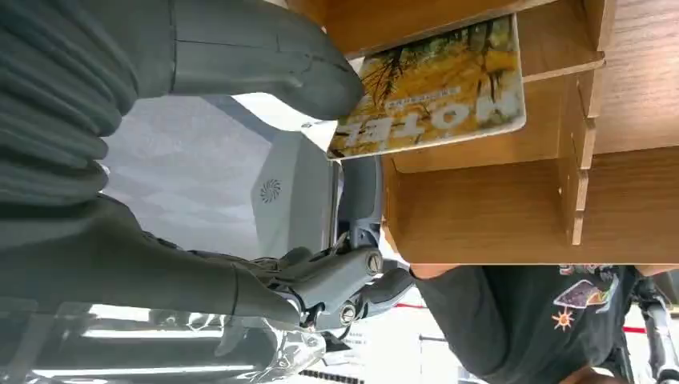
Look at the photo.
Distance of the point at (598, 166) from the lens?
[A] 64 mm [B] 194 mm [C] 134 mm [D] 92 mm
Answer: B
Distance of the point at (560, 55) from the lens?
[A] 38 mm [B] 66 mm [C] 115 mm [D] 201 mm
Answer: C
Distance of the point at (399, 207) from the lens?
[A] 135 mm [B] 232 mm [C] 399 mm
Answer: B
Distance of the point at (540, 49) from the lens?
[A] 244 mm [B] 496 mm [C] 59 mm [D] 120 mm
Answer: D
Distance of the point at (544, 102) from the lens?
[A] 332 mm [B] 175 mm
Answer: B
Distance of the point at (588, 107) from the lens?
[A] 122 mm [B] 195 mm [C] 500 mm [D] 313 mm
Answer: A
